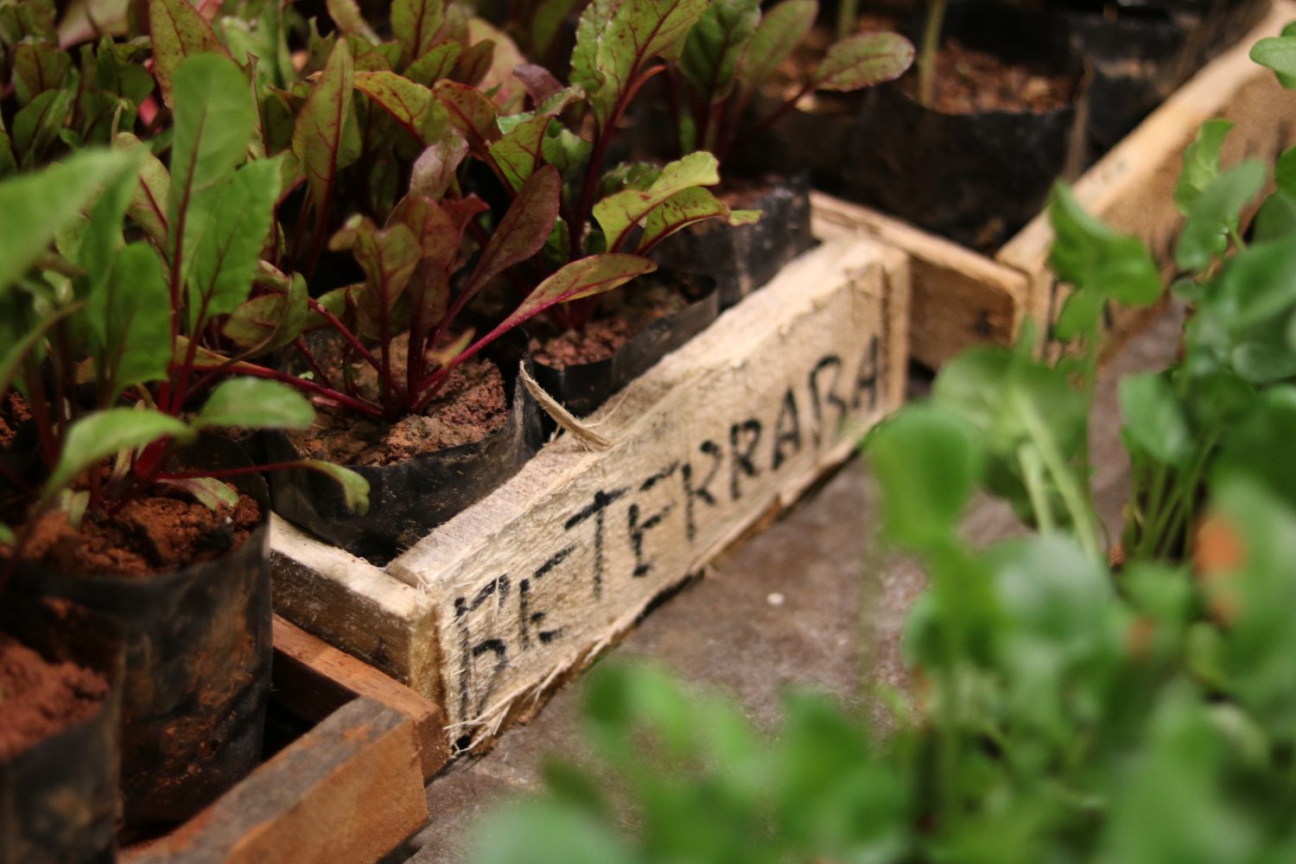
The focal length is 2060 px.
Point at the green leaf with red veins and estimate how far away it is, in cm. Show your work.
Position in the image: (206, 135)
Opposite edges: (173, 246), (222, 57)
Size in pixels = sqrt((222 - 173)^2 + (246 - 57)^2) = 195 px
Real size: about 8.7 cm
Distance from the camera = focal length * real size / size in pixels = 2060 * 8.7 / 195 = 91.9 cm
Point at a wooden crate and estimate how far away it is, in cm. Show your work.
Position in the image: (624, 498)
Opposite edges: (375, 664), (904, 308)
Size in pixels = sqrt((904 - 375)^2 + (664 - 308)^2) = 638 px
Real size: about 36.1 cm
Distance from the camera = focal length * real size / size in pixels = 2060 * 36.1 / 638 = 116.6 cm
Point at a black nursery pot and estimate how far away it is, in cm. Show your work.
Position in the image: (187, 662)
Opposite edges: (175, 822), (206, 436)
Size in pixels = sqrt((206 - 175)^2 + (822 - 436)^2) = 387 px
Real size: about 18.1 cm
Distance from the camera = focal length * real size / size in pixels = 2060 * 18.1 / 387 = 96.3 cm
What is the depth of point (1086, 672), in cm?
74.9
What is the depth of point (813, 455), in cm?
132.9
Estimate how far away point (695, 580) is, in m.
1.267
